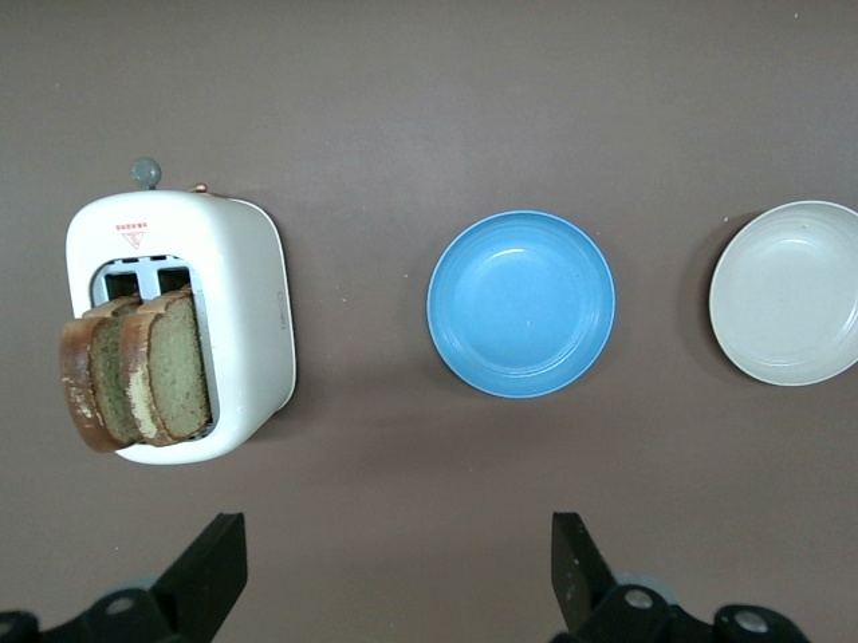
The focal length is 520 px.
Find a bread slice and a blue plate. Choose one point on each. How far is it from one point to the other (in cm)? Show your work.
Bread slice: pixel (94, 382), depth ≈ 34.8 cm
Blue plate: pixel (519, 302), depth ≈ 56.4 cm
Gap across the image ≈ 32.9 cm
Depth gap = 56.4 - 34.8 = 21.6 cm
Distance = √(gap across the image² + depth gap²) = √(32.9² + 21.6²) = 39.4 cm
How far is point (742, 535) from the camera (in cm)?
61.5
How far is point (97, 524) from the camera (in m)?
0.606
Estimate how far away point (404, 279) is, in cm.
56.7
